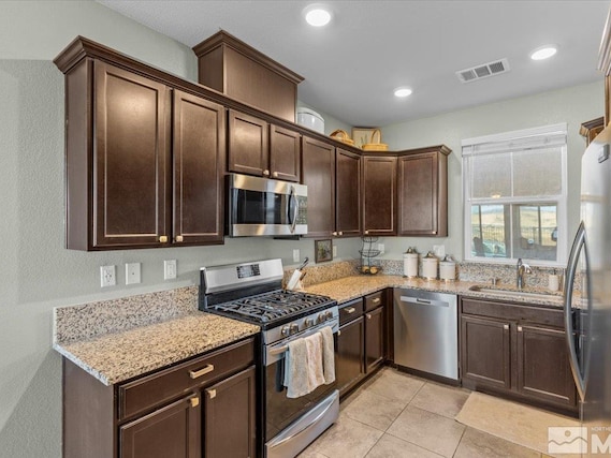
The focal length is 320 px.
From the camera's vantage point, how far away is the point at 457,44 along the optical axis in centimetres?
228

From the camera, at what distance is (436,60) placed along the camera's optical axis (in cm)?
251

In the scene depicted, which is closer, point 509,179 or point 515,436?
point 515,436

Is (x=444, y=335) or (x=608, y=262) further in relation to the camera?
(x=444, y=335)

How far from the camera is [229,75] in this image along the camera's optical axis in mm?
2269

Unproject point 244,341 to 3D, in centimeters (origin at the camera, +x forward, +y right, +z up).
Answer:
(188, -36, -66)

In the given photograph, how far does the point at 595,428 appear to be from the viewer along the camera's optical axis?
1.14 metres

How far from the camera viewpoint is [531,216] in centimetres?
321

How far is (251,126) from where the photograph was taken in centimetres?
234

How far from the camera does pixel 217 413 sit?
5.65 ft

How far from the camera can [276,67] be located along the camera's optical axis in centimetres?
258

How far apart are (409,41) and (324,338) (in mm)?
2213

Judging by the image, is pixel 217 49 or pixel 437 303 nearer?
pixel 217 49

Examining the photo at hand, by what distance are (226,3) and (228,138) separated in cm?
78

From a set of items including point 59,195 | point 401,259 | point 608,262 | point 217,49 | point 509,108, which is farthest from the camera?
point 401,259

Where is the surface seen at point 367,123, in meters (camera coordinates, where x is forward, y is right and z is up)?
(4.06, 0.80, 1.34)

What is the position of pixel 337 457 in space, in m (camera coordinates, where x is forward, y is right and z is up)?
(2.15, 0.22, -1.54)

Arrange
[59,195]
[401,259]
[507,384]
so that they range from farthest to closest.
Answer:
[401,259] → [507,384] → [59,195]

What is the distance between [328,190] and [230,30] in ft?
5.14

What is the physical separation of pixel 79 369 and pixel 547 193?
3.97 metres

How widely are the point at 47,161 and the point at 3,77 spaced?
0.42 m

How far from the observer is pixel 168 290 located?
2176 mm

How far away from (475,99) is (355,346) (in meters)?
2.78
